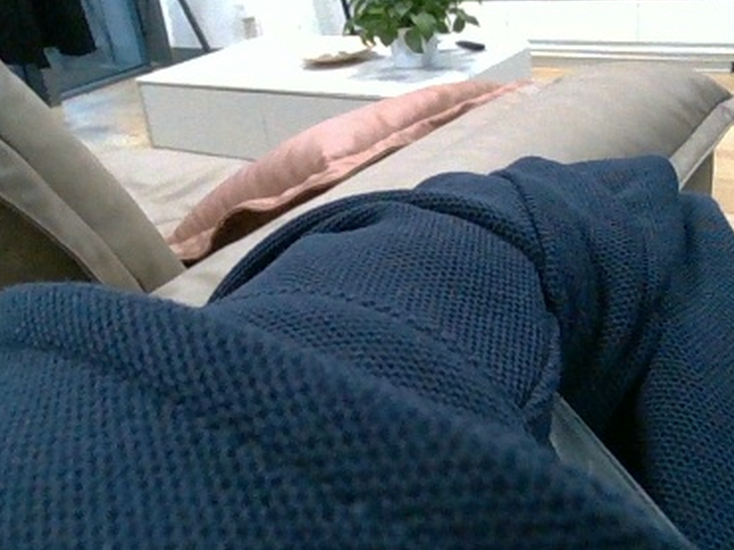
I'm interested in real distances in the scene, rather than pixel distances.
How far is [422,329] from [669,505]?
42 millimetres

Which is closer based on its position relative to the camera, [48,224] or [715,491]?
[715,491]

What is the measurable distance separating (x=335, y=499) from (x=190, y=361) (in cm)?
1.5

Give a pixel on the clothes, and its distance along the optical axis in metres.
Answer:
[337,436], 0.059 metres

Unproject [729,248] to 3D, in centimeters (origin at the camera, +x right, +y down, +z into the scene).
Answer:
(5.7, -0.4, 12.3)

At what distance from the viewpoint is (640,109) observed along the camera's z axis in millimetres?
852

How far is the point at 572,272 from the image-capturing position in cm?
9.4

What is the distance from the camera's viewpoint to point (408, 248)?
8.6 cm

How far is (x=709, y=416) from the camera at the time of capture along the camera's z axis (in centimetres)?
10.0

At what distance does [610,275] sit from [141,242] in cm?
66.3

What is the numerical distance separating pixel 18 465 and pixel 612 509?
0.046 m

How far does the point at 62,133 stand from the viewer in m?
0.640

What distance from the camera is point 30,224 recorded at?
0.596 metres

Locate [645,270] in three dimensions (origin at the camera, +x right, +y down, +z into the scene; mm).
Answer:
(37, -1, 105)

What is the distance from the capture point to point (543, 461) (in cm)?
6.2

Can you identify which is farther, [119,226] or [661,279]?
[119,226]

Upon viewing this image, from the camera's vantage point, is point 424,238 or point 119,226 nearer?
point 424,238

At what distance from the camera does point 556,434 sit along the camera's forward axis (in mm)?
78
